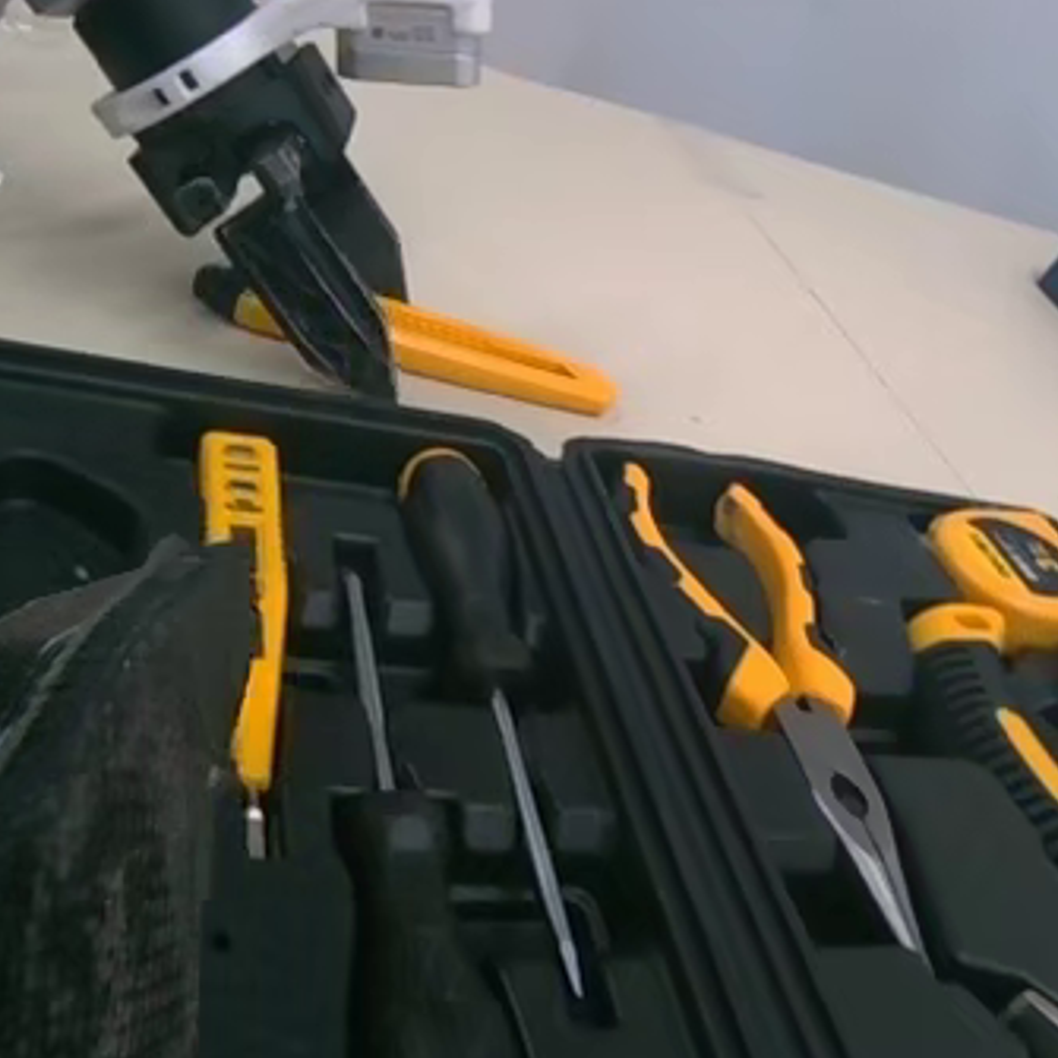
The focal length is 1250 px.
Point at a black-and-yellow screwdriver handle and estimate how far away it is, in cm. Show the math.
Position in the image: (437, 1046)
Edge pixels: (356, 1008), (491, 992)
Size in the image = √((491 − 356)² + (1008 − 992)²) = 136 px
Physical size ≈ 2.1 cm
Depth = focal length × physical size / size in the image = 1250 × 2.1 / 136 = 19.3 cm
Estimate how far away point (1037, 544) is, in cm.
38.4
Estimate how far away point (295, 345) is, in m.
0.369
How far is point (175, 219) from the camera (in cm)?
36.2
